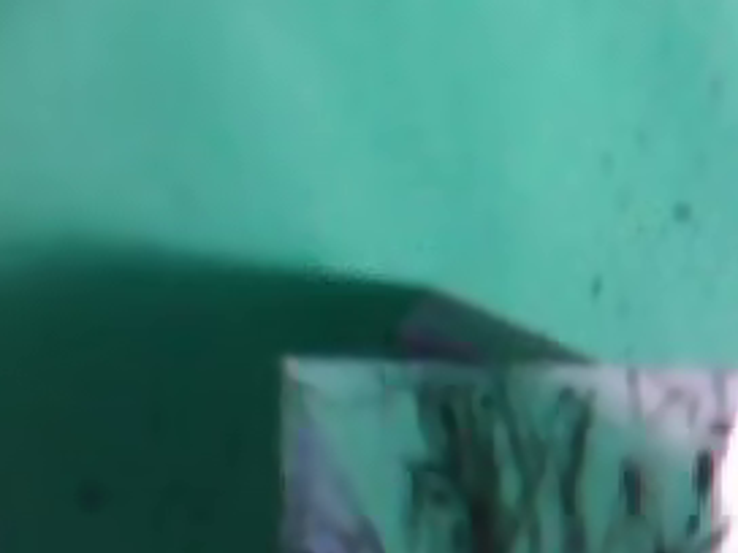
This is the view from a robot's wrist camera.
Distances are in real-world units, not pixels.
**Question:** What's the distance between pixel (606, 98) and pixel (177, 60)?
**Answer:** 8 cm

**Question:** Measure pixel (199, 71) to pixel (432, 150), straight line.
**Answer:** 5 cm

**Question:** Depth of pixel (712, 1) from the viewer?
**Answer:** 24 cm

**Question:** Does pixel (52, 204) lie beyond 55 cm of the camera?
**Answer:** No

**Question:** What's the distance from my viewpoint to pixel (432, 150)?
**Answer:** 25 cm

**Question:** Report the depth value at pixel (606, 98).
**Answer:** 24 cm

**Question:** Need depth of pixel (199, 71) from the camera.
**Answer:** 25 cm

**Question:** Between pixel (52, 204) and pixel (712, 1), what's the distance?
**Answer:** 13 cm

